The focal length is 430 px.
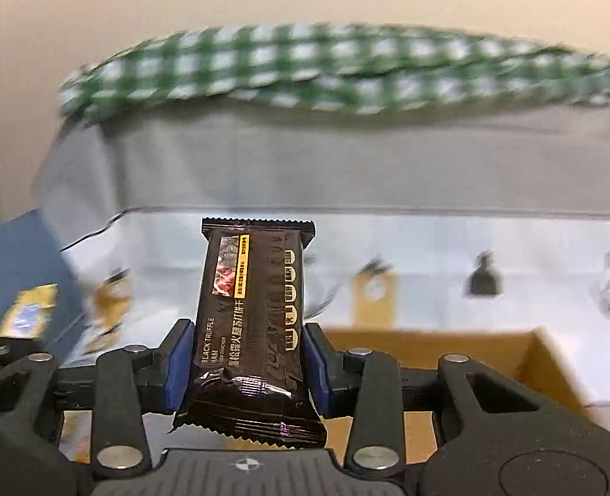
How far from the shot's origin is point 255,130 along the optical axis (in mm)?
634

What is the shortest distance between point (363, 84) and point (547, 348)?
43.5 centimetres

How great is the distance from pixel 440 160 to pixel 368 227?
149 millimetres

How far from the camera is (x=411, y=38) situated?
2.039ft

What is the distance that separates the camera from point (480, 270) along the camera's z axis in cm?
61.7

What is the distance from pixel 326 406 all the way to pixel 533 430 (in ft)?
0.16

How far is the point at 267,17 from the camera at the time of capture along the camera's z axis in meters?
0.73

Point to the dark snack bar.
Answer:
[250, 317]

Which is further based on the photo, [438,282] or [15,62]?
[15,62]

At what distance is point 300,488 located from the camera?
0.05m

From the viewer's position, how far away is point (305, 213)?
0.65 meters

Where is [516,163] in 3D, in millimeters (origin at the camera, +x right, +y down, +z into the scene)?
(332, -126, 610)

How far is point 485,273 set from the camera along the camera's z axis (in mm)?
617

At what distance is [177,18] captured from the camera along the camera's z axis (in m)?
0.74

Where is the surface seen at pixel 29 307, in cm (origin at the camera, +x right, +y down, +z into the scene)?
(-17.3, 4.0, 23.5)

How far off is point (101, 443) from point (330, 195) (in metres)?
0.59

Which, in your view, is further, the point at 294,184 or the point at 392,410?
the point at 294,184

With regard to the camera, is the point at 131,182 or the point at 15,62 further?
the point at 15,62
